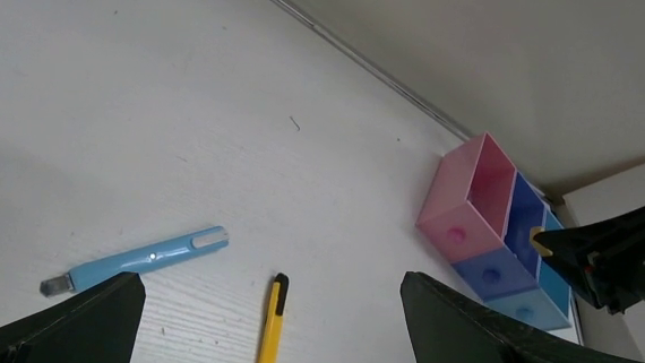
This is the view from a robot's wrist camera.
<question>Looking at the image, is the light blue pen seen at (153,257) to the left or to the right of the gripper's fingertips?</question>
<answer>left</answer>
<question>Where is the light blue pen seen at (153,257) relative to the yellow pen seen at (278,291) in the image, left or right?</question>
<answer>left</answer>
<question>Is it true that advancing the gripper 5.1 centimetres would make its fingertips undershoot the light blue pen seen at (153,257)? True or false?</question>
<answer>True</answer>
